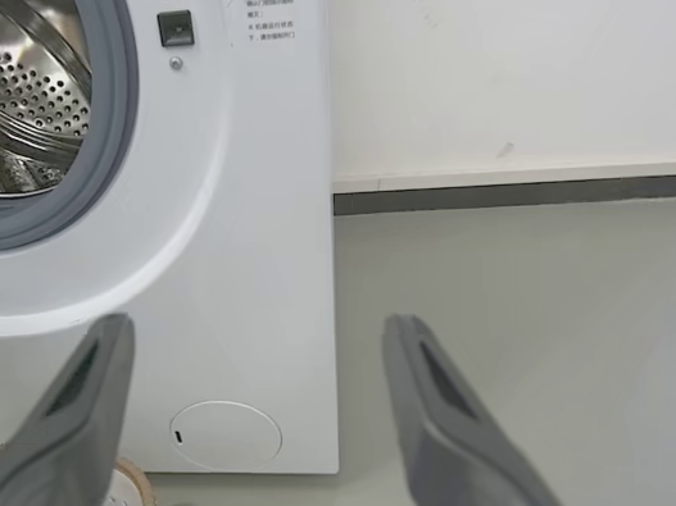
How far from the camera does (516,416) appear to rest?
0.772 meters

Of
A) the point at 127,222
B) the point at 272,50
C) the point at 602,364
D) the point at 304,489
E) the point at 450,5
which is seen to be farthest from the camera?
the point at 450,5

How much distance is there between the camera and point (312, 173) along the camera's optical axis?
1.514ft

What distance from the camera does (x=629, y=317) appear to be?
920 millimetres

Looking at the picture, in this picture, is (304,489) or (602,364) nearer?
(304,489)

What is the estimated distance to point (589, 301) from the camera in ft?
3.119

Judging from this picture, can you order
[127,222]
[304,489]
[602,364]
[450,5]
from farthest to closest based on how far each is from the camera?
[450,5], [602,364], [304,489], [127,222]

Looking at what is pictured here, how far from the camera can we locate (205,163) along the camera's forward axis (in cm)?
47.2

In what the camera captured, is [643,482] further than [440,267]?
No

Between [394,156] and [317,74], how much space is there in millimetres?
703

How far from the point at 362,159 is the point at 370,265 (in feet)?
0.648

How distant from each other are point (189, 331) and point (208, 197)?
135 millimetres

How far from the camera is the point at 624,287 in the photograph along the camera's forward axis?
0.974 meters

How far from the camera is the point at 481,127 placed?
3.596 ft

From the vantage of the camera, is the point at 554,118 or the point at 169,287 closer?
the point at 169,287

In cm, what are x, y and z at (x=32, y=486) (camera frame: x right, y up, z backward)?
(-3.8, -2.9, -7.2)

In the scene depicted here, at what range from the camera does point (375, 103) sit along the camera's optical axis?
1.066 m

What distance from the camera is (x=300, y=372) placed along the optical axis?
0.575 m

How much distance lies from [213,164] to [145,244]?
0.322ft

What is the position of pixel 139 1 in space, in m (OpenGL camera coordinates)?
(-0.132, 0.166, -0.414)

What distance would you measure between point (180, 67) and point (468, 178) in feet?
2.525

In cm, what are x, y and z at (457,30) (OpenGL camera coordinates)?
(17.3, 33.5, -101.1)

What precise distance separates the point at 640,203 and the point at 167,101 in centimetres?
96.3
